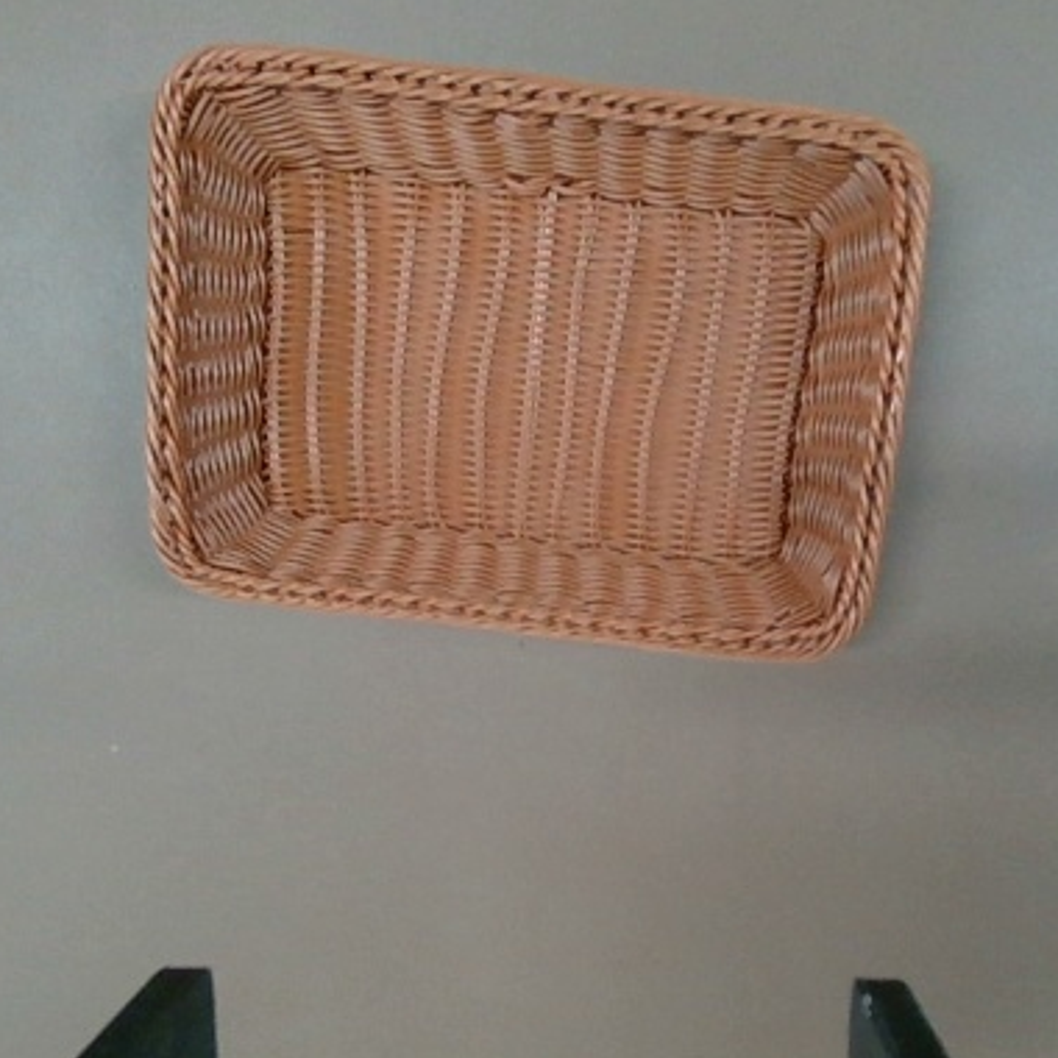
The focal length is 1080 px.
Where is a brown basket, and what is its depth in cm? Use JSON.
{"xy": [533, 354], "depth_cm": 54.4}
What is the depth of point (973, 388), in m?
0.549
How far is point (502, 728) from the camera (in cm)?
59.3
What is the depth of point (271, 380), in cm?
54.9
